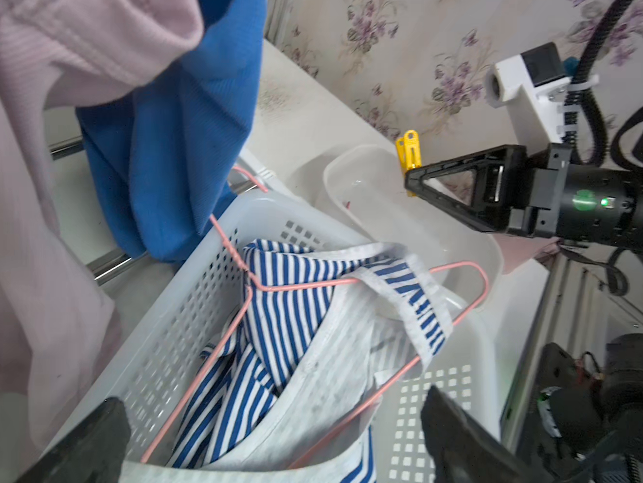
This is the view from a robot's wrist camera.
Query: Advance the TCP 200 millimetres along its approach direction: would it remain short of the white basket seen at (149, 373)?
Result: no
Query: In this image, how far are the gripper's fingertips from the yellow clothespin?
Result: approximately 257 millimetres
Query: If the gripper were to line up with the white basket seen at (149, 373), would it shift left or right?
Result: left
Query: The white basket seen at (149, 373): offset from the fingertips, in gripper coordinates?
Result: left 92 millimetres, down 105 millimetres and forward 102 millimetres
